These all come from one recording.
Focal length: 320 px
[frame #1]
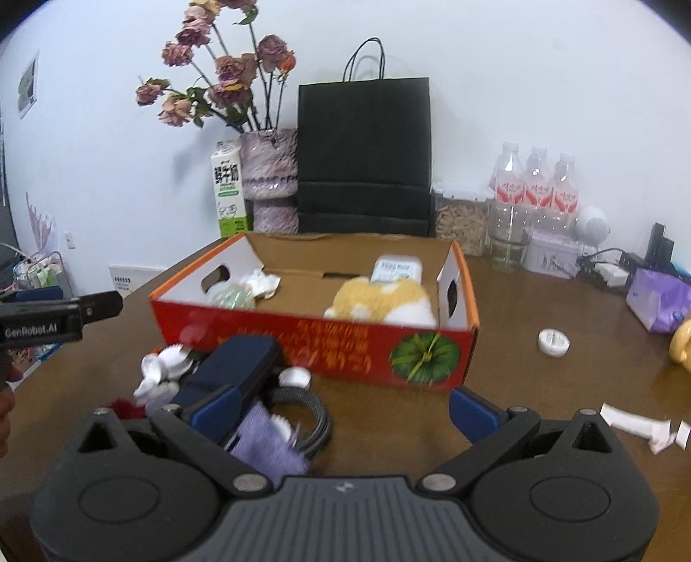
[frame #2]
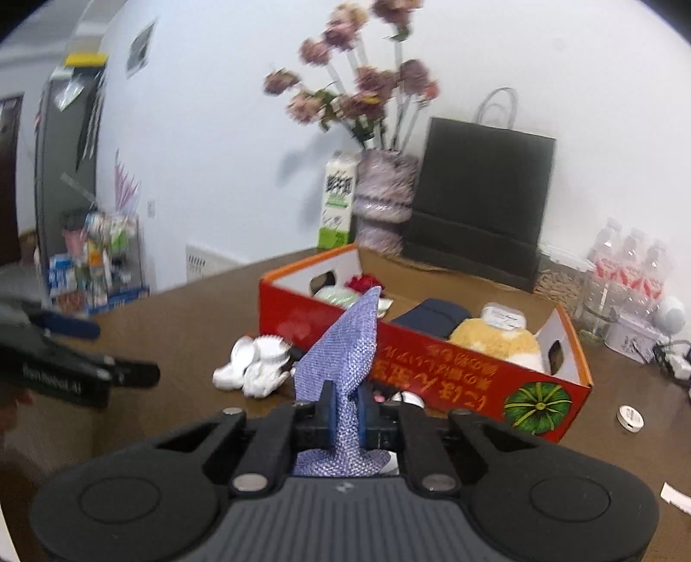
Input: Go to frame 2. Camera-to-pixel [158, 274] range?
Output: 148.2 centimeters.
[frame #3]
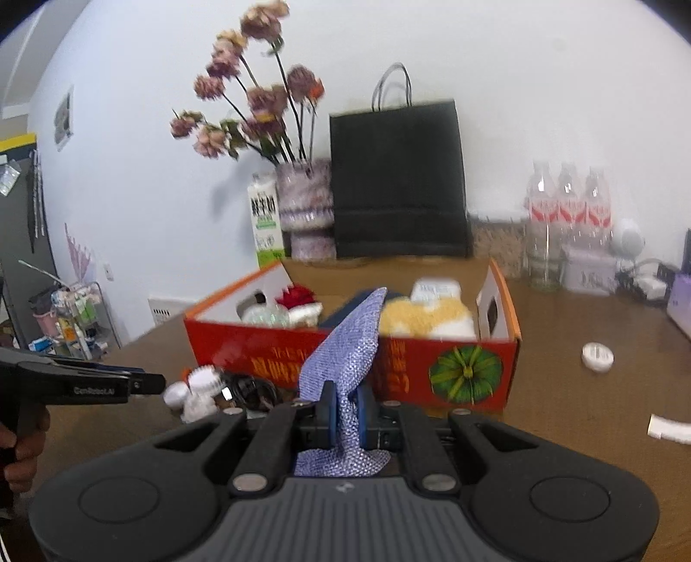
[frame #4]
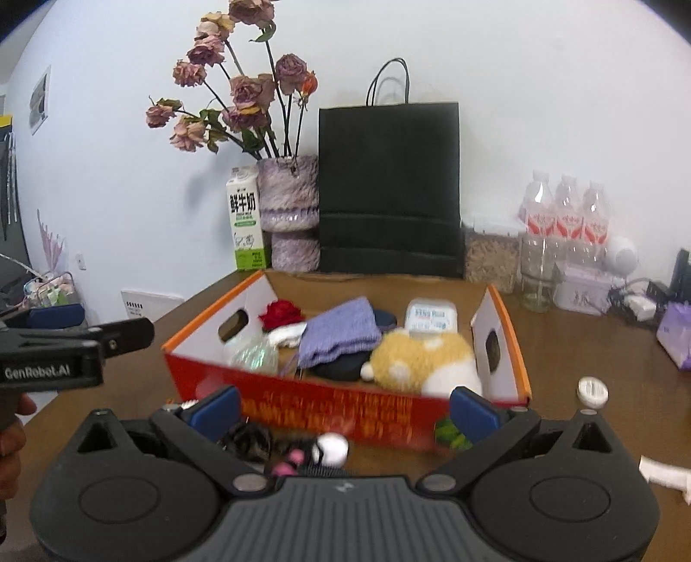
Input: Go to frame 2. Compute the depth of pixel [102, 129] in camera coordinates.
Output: 161.1 centimeters.
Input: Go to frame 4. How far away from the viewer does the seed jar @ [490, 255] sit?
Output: 50.2 centimeters.
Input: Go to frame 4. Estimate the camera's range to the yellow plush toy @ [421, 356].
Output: 29.0 centimeters.
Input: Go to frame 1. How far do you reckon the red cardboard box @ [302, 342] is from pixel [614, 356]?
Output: 37.1 centimeters.
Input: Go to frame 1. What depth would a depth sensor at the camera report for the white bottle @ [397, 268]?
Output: 40.4 centimeters.
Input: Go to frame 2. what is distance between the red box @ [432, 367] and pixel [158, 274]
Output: 163.8 centimeters.
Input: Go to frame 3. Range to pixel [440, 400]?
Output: 25.4 centimeters.
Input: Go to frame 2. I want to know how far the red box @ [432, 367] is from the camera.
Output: 25.7 centimeters.
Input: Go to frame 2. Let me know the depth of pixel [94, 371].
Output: 12.7 centimeters.
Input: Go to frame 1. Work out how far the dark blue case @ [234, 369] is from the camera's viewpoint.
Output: 23.1 centimeters.
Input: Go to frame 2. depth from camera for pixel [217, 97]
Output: 93.0 centimeters.
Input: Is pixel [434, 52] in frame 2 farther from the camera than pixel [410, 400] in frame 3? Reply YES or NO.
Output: YES.
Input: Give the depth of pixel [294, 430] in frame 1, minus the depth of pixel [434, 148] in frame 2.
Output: -29.3 centimeters.
